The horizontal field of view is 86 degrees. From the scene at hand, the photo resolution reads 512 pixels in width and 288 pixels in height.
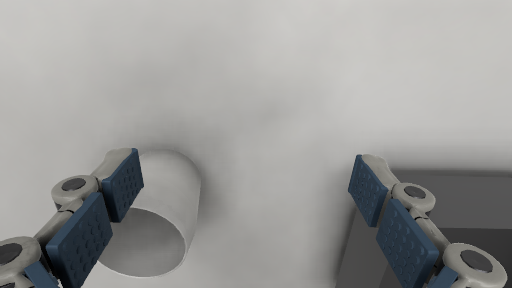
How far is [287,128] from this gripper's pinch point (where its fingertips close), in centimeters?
9.2

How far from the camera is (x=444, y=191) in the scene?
0.689 feet

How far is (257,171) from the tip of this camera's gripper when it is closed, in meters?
0.103

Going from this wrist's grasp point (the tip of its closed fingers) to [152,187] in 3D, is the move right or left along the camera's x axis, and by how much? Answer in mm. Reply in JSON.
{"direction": "left", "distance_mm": 63}

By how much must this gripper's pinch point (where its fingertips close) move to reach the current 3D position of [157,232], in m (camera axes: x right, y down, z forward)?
(-0.078, 0.061, 0.089)

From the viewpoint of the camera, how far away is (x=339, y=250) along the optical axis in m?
0.291

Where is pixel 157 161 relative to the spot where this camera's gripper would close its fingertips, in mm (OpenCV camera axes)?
(-71, 0, 68)

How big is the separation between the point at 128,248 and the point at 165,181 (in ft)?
0.221

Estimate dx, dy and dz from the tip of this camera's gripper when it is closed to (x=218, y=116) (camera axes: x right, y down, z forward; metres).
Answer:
(-0.026, -0.035, 0.078)

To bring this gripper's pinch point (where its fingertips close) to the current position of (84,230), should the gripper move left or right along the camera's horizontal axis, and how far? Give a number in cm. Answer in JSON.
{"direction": "left", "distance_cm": 5.3}

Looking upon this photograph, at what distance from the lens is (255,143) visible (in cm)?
22.9

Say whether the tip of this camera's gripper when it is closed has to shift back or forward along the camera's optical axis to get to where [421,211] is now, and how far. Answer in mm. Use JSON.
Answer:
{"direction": "back", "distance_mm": 38}

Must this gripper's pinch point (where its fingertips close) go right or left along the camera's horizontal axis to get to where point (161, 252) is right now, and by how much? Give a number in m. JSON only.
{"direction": "left", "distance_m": 0.069}

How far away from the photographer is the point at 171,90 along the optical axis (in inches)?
8.13

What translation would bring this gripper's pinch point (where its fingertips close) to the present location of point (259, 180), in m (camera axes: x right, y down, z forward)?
(0.007, 0.020, 0.107)

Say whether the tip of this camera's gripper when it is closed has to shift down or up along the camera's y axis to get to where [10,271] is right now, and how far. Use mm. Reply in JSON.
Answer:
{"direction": "down", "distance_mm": 20}

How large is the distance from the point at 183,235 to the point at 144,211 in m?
0.083

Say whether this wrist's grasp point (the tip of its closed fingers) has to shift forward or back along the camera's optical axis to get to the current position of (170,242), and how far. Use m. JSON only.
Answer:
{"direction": "forward", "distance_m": 0.079}

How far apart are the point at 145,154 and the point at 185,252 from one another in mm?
89

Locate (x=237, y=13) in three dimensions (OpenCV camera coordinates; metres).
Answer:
(-0.012, -0.087, 0.183)
